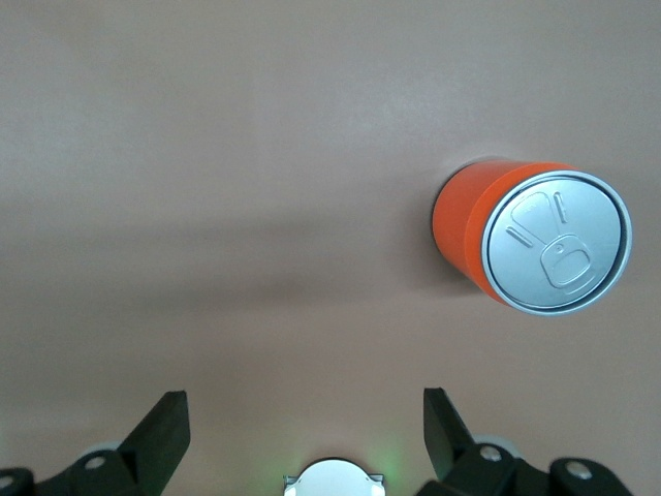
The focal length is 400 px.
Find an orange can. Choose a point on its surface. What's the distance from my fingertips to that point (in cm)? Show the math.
Where the fingertips would meet: at (306, 395), depth ~ 16.4 cm
Orange can: at (535, 231), depth ~ 43.0 cm
Forward = object depth - fingertip depth = 43.0 - 16.4 = 26.6 cm
Right of the fingertips ~ 23.0 cm
Down from the fingertips ~ -7.9 cm
Straight-line distance = sqrt(forward**2 + right**2 + down**2) = sqrt(26.6**2 + 23.0**2 + (-7.9)**2) = 36.0 cm
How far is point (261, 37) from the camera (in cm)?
57.8
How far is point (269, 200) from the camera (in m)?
0.63
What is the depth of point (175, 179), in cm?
62.6
